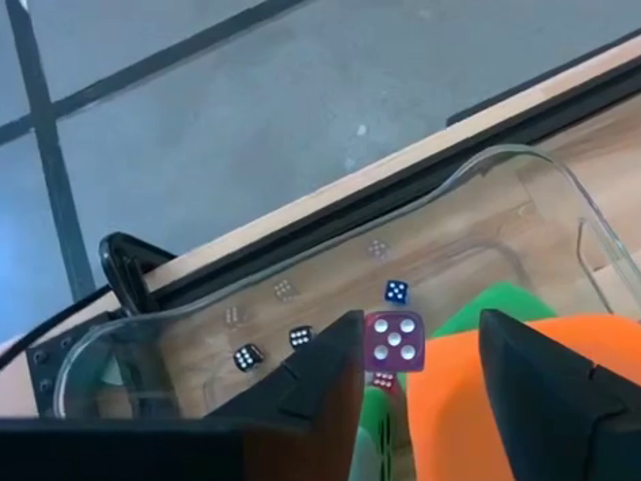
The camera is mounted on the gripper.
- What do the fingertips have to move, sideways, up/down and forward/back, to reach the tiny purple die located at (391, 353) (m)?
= left 0.009, down 0.006, back 0.003
